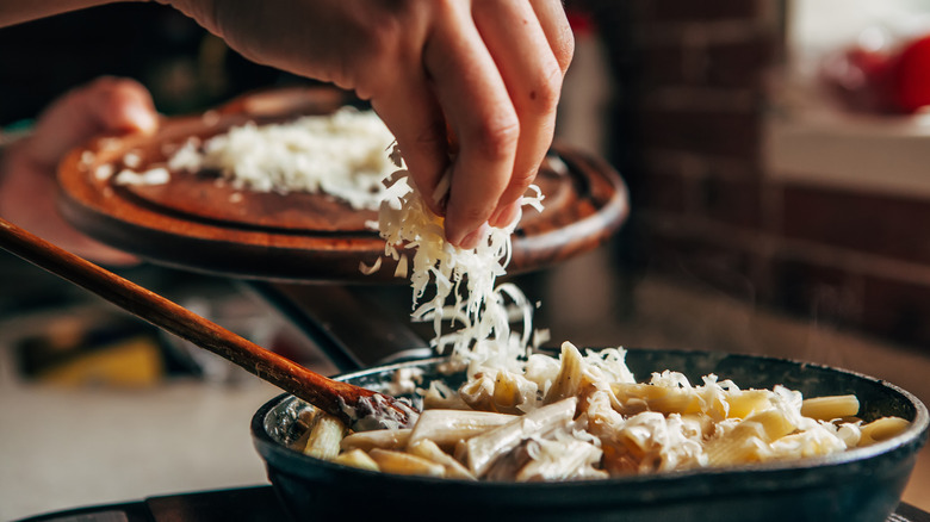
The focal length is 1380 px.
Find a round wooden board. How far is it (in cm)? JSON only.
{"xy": [297, 218], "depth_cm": 68.4}
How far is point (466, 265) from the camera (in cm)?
58.2
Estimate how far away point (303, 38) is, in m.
0.47
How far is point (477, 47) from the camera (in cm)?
46.5
